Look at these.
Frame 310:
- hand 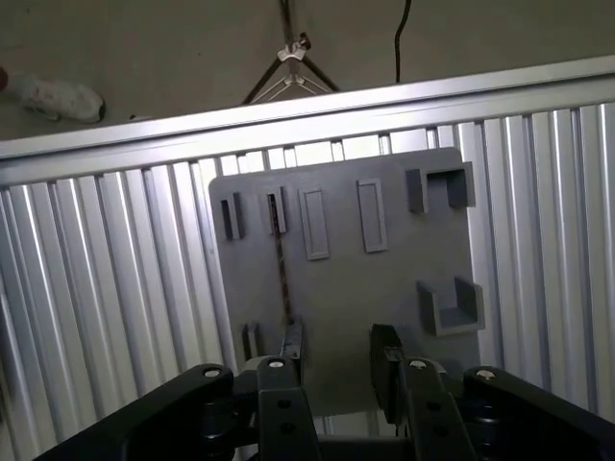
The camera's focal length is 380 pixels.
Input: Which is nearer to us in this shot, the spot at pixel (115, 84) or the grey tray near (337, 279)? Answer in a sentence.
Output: Pretty sure it's the grey tray near (337, 279).
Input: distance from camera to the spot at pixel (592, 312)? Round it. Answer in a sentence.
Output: The depth is 33cm.
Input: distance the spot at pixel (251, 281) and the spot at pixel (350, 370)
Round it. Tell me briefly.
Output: approx 11cm
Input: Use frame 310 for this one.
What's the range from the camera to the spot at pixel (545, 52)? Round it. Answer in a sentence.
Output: The camera is 107cm from the spot at pixel (545, 52).
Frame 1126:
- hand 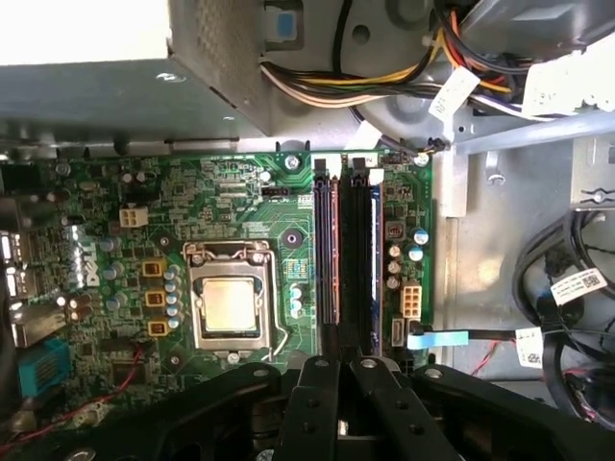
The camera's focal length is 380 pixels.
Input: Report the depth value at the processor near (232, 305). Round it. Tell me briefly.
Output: Approximately 22cm.
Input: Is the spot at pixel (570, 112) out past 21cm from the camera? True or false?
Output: false
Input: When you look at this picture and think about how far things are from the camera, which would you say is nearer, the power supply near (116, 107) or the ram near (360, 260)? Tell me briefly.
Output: The power supply.
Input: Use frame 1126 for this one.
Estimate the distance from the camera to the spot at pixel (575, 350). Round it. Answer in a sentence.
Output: Its depth is about 23cm.
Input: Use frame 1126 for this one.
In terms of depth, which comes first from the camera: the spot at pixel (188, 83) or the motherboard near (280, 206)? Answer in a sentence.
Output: That's the spot at pixel (188, 83).
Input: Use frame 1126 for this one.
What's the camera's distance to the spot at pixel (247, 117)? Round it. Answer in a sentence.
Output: That's 15cm.
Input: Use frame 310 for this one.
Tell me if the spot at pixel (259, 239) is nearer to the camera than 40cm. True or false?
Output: true
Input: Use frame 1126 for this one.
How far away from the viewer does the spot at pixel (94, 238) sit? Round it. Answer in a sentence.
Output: Its depth is about 22cm.
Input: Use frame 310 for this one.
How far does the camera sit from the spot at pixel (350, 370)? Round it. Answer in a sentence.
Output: The camera is 33cm from the spot at pixel (350, 370).
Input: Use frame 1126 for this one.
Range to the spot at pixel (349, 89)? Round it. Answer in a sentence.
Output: It's 21cm away.
